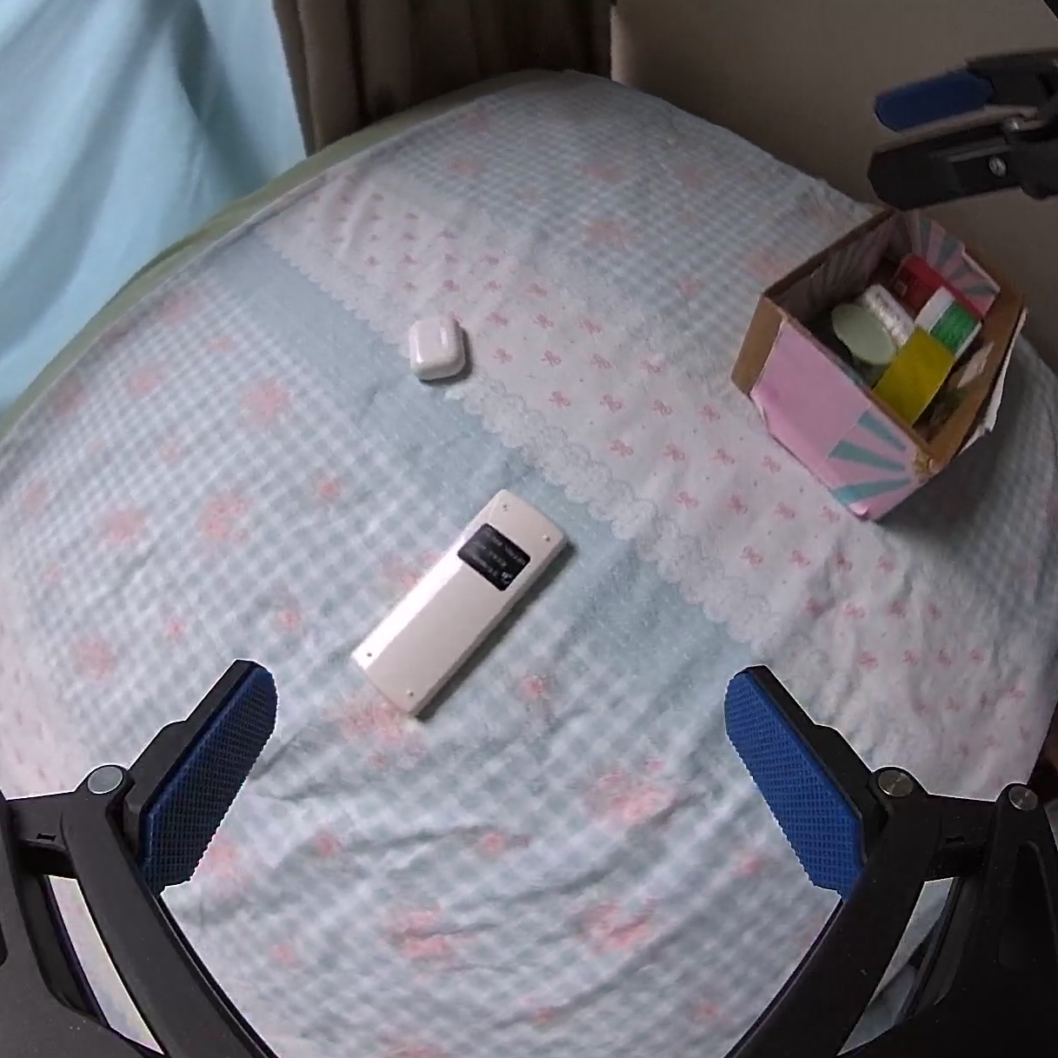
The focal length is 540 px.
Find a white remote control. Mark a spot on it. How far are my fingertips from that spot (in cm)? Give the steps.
Where the fingertips would meet: at (501, 656), depth ≈ 13.1 cm
White remote control: at (461, 601), depth ≈ 33.4 cm
Forward = object depth − fingertip depth = 33.4 − 13.1 = 20.3 cm
Right of the fingertips ≈ -2.6 cm
Down from the fingertips ≈ 1.8 cm
Distance = √(forward² + right² + down²) = √(20.3² + (-2.6)² + 1.8²) = 20.5 cm
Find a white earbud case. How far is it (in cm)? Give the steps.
Position in the image: (436, 349)
Opposite edges: (409, 353), (468, 345)
Span in pixels = √((468 − 409)² + (353 − 345)²) = 60 px
Actual span ≈ 4.8 cm
Distance = focal length × actual span ÷ span in pixels = 540 × 4.8 ÷ 60 = 43.2 cm
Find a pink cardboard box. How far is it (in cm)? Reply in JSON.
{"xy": [820, 401], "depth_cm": 32.0}
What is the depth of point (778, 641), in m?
0.32
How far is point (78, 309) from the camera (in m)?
0.63
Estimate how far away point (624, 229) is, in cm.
47.0
